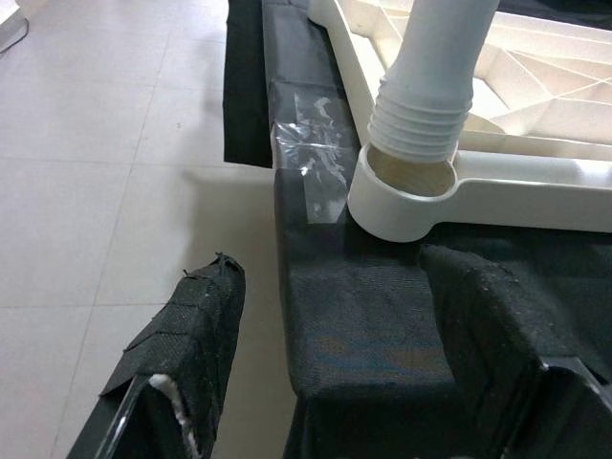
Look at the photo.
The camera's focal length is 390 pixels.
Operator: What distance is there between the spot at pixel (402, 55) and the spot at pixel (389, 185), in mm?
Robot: 60 millimetres
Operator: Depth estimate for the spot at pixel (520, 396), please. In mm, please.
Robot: 62 millimetres
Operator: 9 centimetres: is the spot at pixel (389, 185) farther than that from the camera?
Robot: yes
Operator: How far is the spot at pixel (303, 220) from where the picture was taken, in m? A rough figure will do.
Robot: 0.22 metres
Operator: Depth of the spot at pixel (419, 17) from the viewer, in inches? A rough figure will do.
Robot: 6 inches
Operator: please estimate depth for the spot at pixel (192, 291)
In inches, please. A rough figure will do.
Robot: 3 inches
